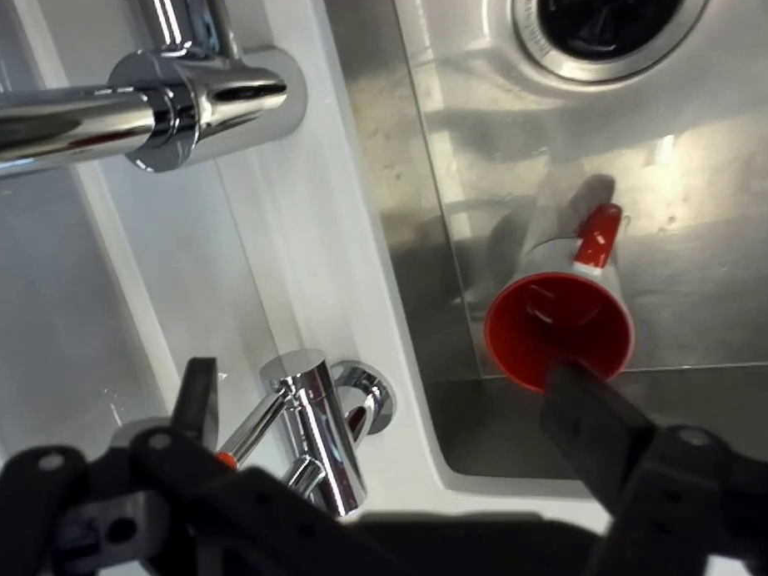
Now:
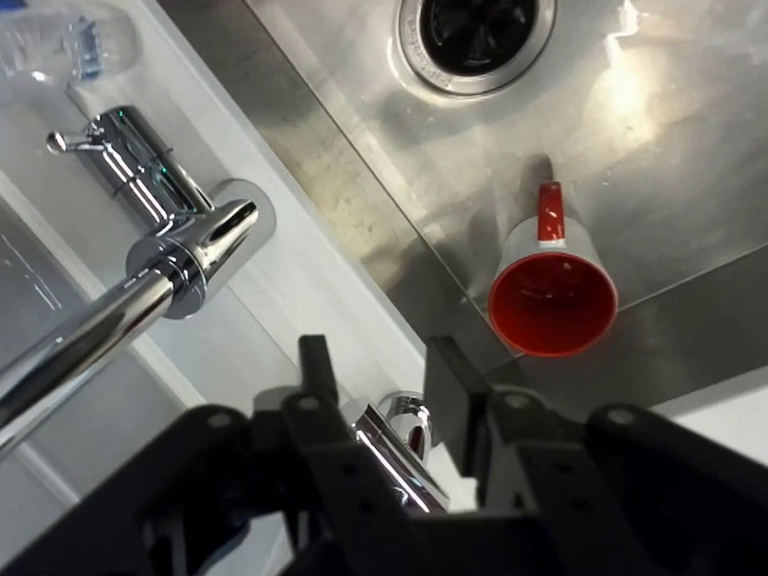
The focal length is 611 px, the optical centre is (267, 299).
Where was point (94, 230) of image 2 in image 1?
[89, 30]
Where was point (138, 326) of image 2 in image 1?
[92, 147]
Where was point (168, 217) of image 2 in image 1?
[183, 43]
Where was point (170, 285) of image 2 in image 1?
[151, 122]
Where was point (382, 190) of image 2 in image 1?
[422, 148]
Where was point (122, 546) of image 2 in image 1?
on the gripper
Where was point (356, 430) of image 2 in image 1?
[299, 382]
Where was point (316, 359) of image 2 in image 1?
on the gripper
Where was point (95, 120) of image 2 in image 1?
out of view
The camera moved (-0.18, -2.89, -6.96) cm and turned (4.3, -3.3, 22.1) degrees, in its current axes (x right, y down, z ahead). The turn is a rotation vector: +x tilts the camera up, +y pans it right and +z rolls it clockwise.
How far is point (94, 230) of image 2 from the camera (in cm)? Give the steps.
Same point in image 1: (89, 30)
Lens distortion: small
Without the rotation = (89, 30) rotated by (-4.3, 3.3, -22.1) degrees = (54, 162)
Parallax in y = 162 - 230 = -68 px
Pixels from centre = 162 - 299 = -137 px
Depth = (focal length * move down - pixels from centre * move ahead) / parallax = (611 * (-2.89) - (-137) * (-6.96)) / (-68) = (-1765.79 - 953.52) / (-68) = -2719.31 / (-68) = 40.0 cm
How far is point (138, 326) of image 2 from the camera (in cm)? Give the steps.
Same point in image 1: (92, 147)
Lens distortion: small
Without the rotation = (92, 147) rotated by (-4.3, 3.3, -22.1) degrees = (96, 264)
Parallax in y = 264 - 326 = -62 px
Pixels from centre = 264 - 299 = -35 px
Depth = (focal length * move down - pixels from centre * move ahead) / parallax = (611 * (-2.89) - (-35) * (-6.96)) / (-62) = (-1765.79 - 243.6) / (-62) = -2009.39 / (-62) = 32.4 cm
